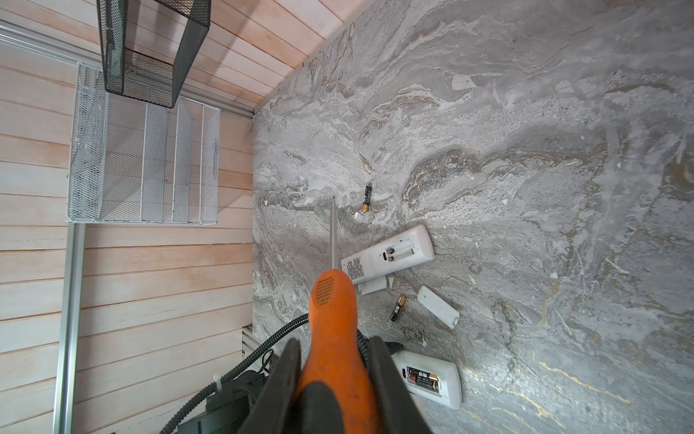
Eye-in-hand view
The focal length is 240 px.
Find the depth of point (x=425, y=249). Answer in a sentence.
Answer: The z-distance from the camera to point (x=425, y=249) is 33.9 cm.
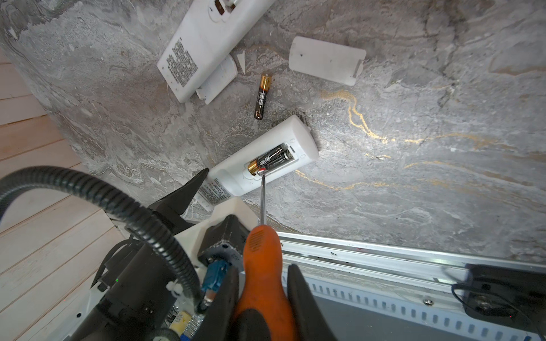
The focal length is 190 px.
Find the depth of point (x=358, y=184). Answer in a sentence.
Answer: The z-distance from the camera to point (x=358, y=184) is 20.3 cm.
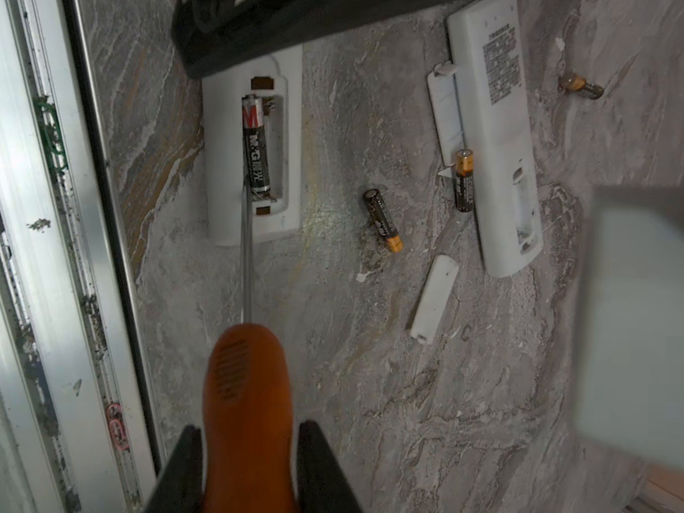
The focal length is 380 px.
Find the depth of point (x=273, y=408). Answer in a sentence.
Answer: The z-distance from the camera to point (x=273, y=408) is 8.4 cm.
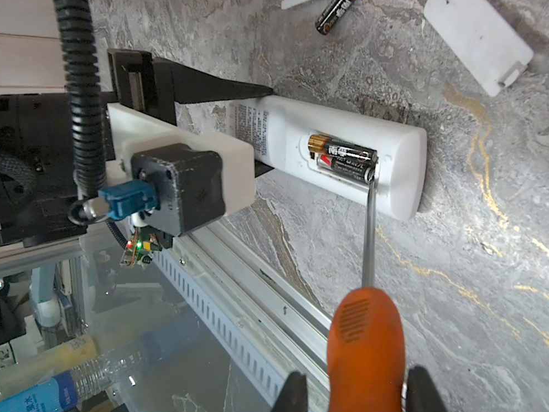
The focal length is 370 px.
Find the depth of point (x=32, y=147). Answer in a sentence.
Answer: The z-distance from the camera to point (x=32, y=147) is 21.9 cm.
